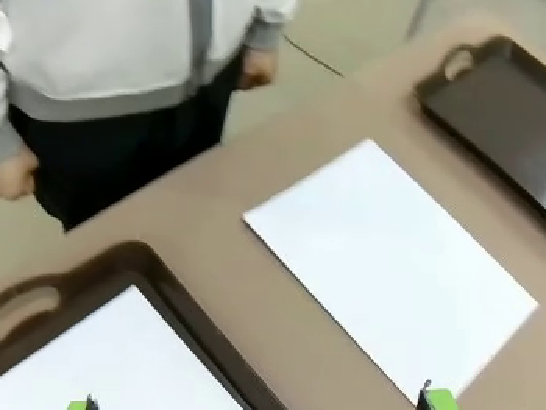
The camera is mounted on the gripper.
- How far does the spot at (88, 175) lie from the point of view of this shot?
1: 29 inches 2: 48 inches
- 1
- I need to know: is the spot at (370, 13) over 40 inches from the camera?
1: Yes 2: No
- 1
- Okay, the spot at (233, 113) versus the spot at (414, 223): which one's closer to the camera?
1: the spot at (414, 223) 2: the spot at (233, 113)
- 1
- what depth is the spot at (44, 381) at
1: 13 inches 2: 40 inches 3: 27 inches 4: 19 inches
- 4
- How far into the scene is the spot at (226, 258), counting from the camera?
1: 14 inches 2: 23 inches
- 2
- Work out how far the spot at (348, 7) is from the camera's viewpoint.
1: 95 inches 2: 44 inches 3: 64 inches 4: 29 inches
- 1
